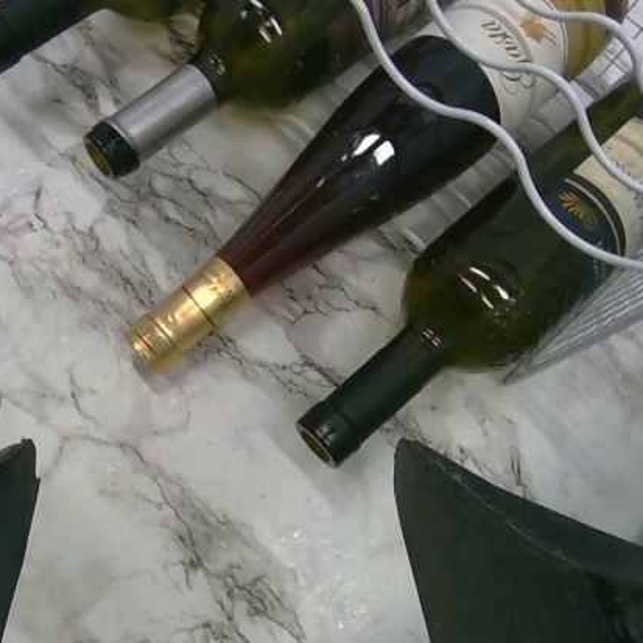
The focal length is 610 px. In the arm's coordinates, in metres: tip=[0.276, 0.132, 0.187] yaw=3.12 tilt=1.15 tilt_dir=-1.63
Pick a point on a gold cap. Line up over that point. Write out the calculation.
Gold cap: pixel (203, 304)
Where the gripper would land: (197, 510)
Error right in the picture ≈ 0.001 m
Error up in the picture ≈ 0.098 m
Picture right, in the arm's axes = (cos(yaw), sin(yaw)) = (cos(3.12), sin(3.12)) = (-1.000, 0.022)
Picture up, in the arm's axes = (-sin(yaw), cos(yaw)) = (-0.022, -1.000)
Move = error right × picture right + error up × picture up = 0.001 × (-1.000, 0.022) + 0.098 × (-0.022, -1.000) = (-0.003, -0.098) m
Goal = tip + move = (0.276, 0.132) + (-0.003, -0.098) = (0.273, 0.034) m
Distance to move = √((-0.003)² + (-0.098)²) = 0.098 m
Lined up already (within 0.02 m)? 0.098 ≥ 0.02, so no
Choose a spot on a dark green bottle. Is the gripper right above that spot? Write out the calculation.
Dark green bottle: pixel (8, 30)
Where the gripper would land: (197, 510)
Error right in the picture ≈ -0.102 m
Error up in the picture ≈ 0.241 m
Picture right, in the arm's axes = (cos(yaw), sin(yaw)) = (cos(3.12), sin(3.12)) = (-1.000, 0.022)
Picture up, in the arm's axes = (-sin(yaw), cos(yaw)) = (-0.022, -1.000)
Move = error right × picture right + error up × picture up = -0.102 × (-1.000, 0.022) + 0.241 × (-0.022, -1.000) = (0.097, -0.243) m
Goal = tip + move = (0.276, 0.132) + (0.097, -0.243) = (0.373, -0.111) m
Distance to move = √(0.097² + (-0.243)²) = 0.262 m
Lined up (within 0.02 m)? 0.262 ≥ 0.02, so no
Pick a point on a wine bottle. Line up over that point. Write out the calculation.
Wine bottle: pixel (500, 279)
Where the gripper would land: (197, 510)
Error right in the picture ≈ 0.139 m
Error up in the picture ≈ 0.100 m
Picture right, in the arm's axes = (cos(yaw), sin(yaw)) = (cos(3.12), sin(3.12)) = (-1.000, 0.022)
Picture up, in the arm's axes = (-sin(yaw), cos(yaw)) = (-0.022, -1.000)
Move = error right × picture right + error up × picture up = 0.139 × (-1.000, 0.022) + 0.100 × (-0.022, -1.000) = (-0.141, -0.097) m
Goal = tip + move = (0.276, 0.132) + (-0.141, -0.097) = (0.135, 0.035) m
Distance to move = √((-0.141)² + (-0.097)²) = 0.171 m
Lined up already (within 0.02 m)? 0.171 ≥ 0.02, so no
